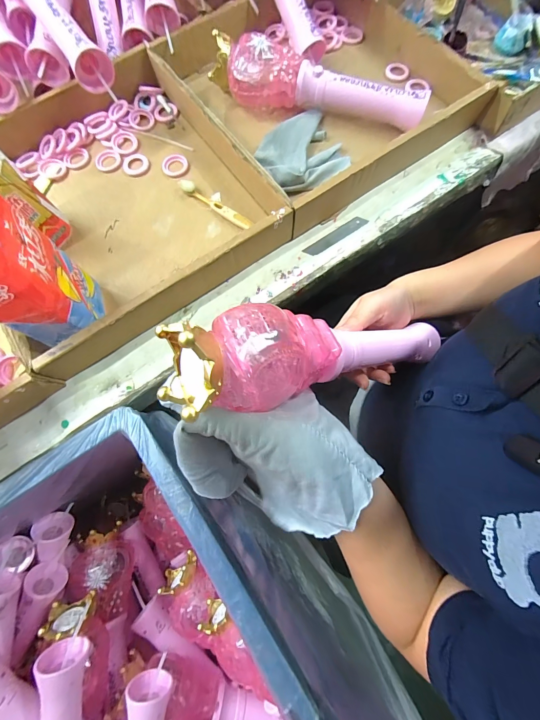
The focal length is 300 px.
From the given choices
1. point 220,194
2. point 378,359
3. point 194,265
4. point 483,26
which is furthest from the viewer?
point 483,26

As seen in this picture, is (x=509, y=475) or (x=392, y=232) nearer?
(x=509, y=475)

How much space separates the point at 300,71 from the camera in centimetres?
42.0

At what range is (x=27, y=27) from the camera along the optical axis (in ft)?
1.415

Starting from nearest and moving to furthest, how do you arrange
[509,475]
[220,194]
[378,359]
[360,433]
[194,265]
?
[509,475] → [378,359] → [194,265] → [360,433] → [220,194]

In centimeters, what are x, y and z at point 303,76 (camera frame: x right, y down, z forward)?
(4.7, -39.6, 42.1)

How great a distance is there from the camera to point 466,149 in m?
0.449

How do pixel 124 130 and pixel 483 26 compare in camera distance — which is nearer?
pixel 124 130

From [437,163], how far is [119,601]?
0.813m

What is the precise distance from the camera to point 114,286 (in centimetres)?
40.1

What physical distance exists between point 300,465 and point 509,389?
0.506 ft

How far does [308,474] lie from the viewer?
0.207 m

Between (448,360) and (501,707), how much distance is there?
230mm

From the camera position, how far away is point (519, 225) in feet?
2.563

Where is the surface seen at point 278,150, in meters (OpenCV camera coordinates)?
(0.012, -0.304, 0.438)

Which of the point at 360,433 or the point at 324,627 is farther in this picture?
the point at 324,627

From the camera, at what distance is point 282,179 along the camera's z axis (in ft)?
1.354

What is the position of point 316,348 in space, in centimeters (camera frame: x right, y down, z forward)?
(3.4, -0.8, 22.3)

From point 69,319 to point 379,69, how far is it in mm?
636

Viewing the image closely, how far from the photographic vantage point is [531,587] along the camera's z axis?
15.6 cm

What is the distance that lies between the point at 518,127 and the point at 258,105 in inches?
15.70

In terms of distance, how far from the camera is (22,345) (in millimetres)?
325

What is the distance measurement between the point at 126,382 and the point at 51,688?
32.0 cm
